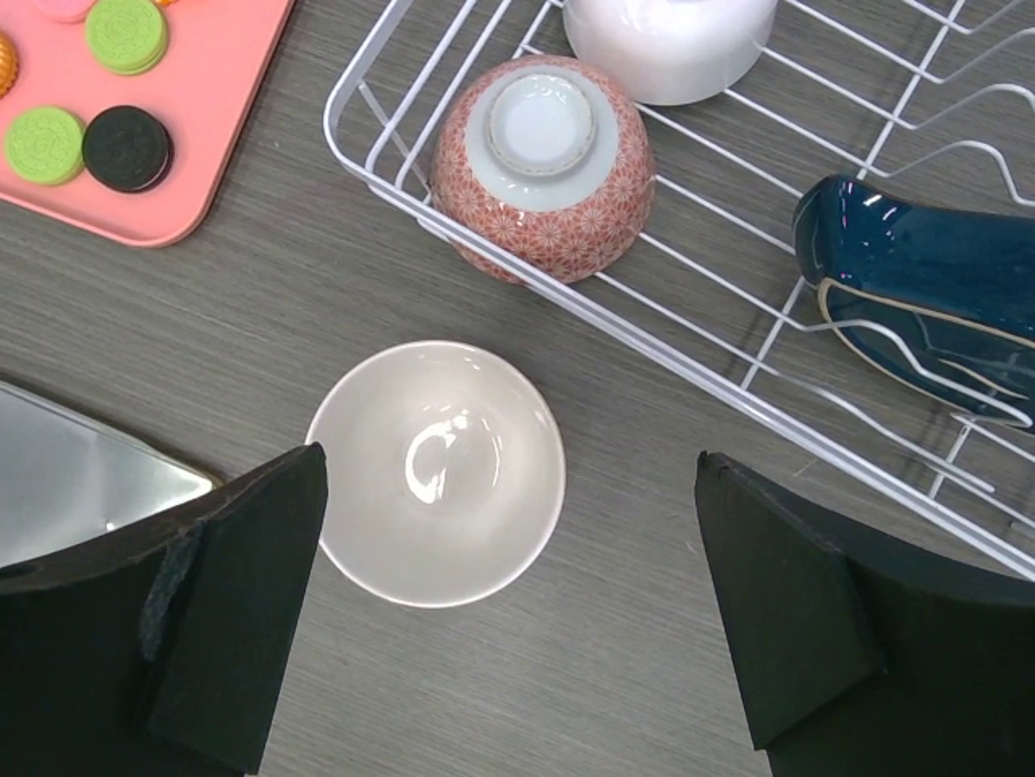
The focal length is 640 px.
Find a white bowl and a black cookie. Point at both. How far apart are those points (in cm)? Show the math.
White bowl: pixel (439, 473), depth: about 33.2 cm
Black cookie: pixel (128, 146), depth: about 34.2 cm
Gap across the image: about 24.6 cm
Depth gap = 34.2 - 33.2 = 1.0 cm
Distance = sqrt(gap across the image^2 + depth gap^2) = sqrt(24.6^2 + 1.0^2) = 24.6 cm
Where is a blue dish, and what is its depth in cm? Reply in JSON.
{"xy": [922, 292], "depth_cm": 22.8}
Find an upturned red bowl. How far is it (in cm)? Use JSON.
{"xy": [542, 162], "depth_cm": 27.6}
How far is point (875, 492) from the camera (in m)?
0.338
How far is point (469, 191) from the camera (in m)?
0.291
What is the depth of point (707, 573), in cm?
33.6
